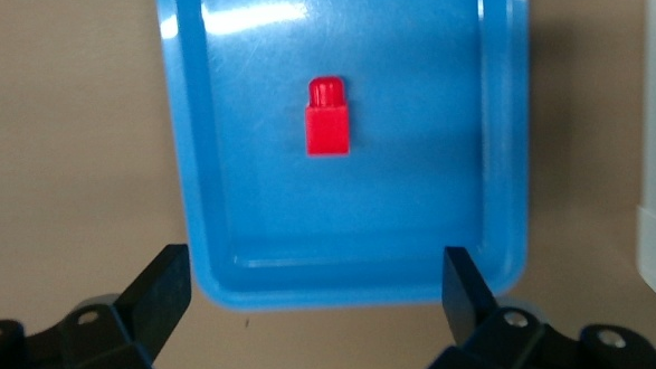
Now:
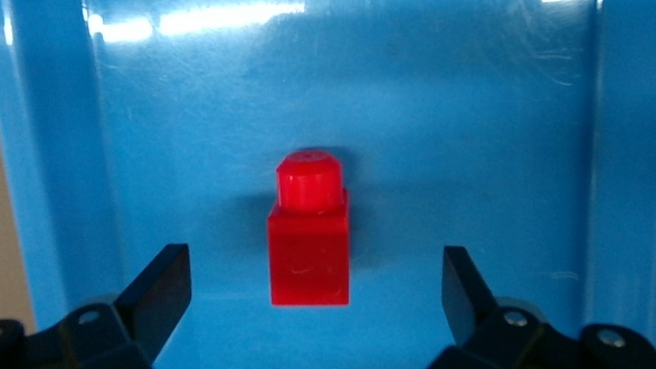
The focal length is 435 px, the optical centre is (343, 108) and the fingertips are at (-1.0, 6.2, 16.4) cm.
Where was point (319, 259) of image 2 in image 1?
[332, 128]
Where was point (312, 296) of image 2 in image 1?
[329, 149]
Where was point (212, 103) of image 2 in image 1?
[271, 52]
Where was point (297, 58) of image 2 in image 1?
[318, 26]
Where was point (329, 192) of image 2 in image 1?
[337, 94]
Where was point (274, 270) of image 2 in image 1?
[309, 135]
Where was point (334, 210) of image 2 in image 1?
[340, 104]
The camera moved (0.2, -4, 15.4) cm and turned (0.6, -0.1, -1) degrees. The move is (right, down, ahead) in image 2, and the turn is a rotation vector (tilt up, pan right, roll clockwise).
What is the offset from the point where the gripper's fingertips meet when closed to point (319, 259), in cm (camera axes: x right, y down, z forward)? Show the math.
Same point in image 1: (332, 128)
Lens distortion: small
Without the rotation = (332, 128) rotated by (-0.6, 0.1, 1) degrees = (332, 132)
Parallax in y = 132 - 259 = -127 px
Pixels from centre = 132 - 108 = 24 px
Depth = (focal length × move down - pixels from centre × move ahead) / parallax = (435 × (-4) - 24 × 15.4) / (-127) = (-1740 - 369.6) / (-127) = -2109.6 / (-127) = 16.6 cm
Right of the camera = (x - centre x) × depth / focal length = (319 - 343) × 16.6 / 435 = -0.9 cm
Down from the camera = (y - centre y) × depth / focal length = (259 - 108) × 16.6 / 435 = 5.8 cm
Offset = (right, down, depth) - fingertips = (-0.9, 5.8, 16.6) - (-1.0, 6.2, 16.4) = (0.1, -0.4, 0.2) cm
Between the fingers? yes
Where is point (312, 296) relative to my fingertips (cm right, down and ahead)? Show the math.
Same point in image 1: (329, 149)
Lens distortion: small
Without the rotation = (329, 149) rotated by (-0.6, 0.1, 1) degrees = (329, 153)
Parallax in y = 153 - 296 = -143 px
Pixels from centre = 153 - 108 = 45 px
Depth = (focal length × move down - pixels from centre × move ahead) / parallax = (435 × (-4) - 45 × 15.4) / (-143) = (-1740 - 693) / (-143) = -2433 / (-143) = 17.0 cm
Right of the camera = (x - centre x) × depth / focal length = (312 - 343) × 17.0 / 435 = -1.2 cm
Down from the camera = (y - centre y) × depth / focal length = (296 - 108) × 17.0 / 435 = 7.3 cm
Offset = (right, down, depth) - fingertips = (-1.2, 7.3, 17.0) - (-1.0, 6.2, 16.4) = (-0.2, 1.1, 0.6) cm
Between the fingers? maybe
